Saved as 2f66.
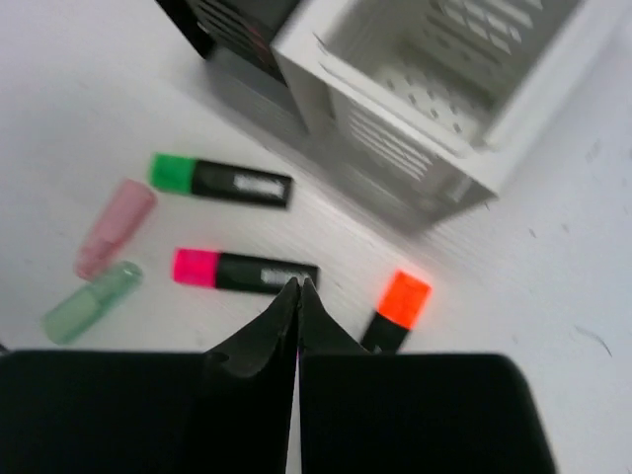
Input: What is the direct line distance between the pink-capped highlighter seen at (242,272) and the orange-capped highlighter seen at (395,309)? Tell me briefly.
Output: Around 10.9 cm, point to point.
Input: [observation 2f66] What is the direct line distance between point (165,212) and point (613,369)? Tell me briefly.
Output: ~33.6 cm
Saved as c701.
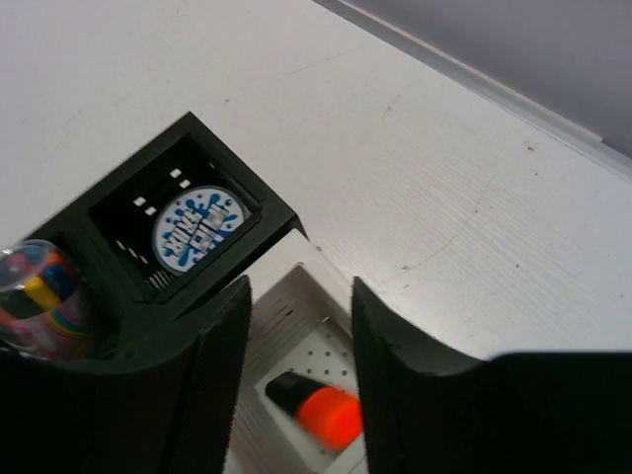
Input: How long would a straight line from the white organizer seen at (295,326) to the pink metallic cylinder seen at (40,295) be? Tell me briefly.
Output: 13.8 cm or so.
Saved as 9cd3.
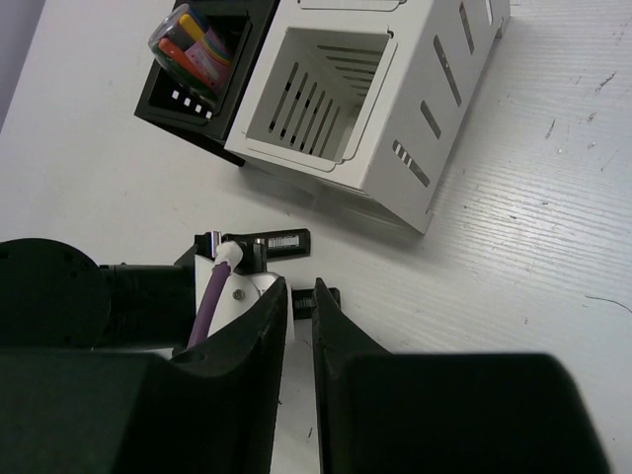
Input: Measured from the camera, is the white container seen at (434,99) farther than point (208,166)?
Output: no
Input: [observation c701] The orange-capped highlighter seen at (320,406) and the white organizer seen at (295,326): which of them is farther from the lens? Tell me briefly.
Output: The white organizer is farther.
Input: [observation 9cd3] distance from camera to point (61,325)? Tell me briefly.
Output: 15.9 cm from the camera.
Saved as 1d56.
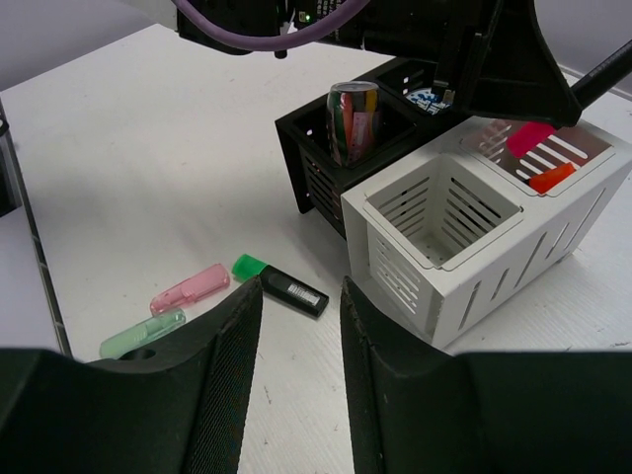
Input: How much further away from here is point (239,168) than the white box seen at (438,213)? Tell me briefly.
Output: Roughly 16.3 cm farther from the camera.
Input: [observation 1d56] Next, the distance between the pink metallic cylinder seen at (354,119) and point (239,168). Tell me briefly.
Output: My estimate is 22.9 cm.
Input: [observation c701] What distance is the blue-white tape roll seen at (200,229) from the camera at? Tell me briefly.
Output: Somewhere near 24.5 cm.
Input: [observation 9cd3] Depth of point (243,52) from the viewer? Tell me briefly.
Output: Roughly 25.8 cm from the viewpoint.
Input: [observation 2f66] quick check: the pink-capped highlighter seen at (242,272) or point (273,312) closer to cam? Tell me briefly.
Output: Going with point (273,312).
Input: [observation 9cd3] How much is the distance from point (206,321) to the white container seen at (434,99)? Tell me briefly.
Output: About 18.5 cm apart.
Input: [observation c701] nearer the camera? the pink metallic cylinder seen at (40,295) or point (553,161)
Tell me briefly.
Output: Pretty sure it's the pink metallic cylinder seen at (40,295).
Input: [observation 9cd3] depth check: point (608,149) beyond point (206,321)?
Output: yes
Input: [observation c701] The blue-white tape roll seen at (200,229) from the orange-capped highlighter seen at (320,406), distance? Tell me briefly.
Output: About 13.1 cm, straight-line.
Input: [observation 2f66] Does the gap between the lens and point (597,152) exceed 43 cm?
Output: no
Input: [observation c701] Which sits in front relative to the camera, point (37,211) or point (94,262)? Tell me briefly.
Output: It looks like point (94,262) is nearer.
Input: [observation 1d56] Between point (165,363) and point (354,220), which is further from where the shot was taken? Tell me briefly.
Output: Farther: point (354,220)
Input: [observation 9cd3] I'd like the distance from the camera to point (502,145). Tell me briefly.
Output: 29.2 cm.
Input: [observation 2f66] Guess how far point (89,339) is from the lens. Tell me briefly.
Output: I'd estimate 30.0 cm.
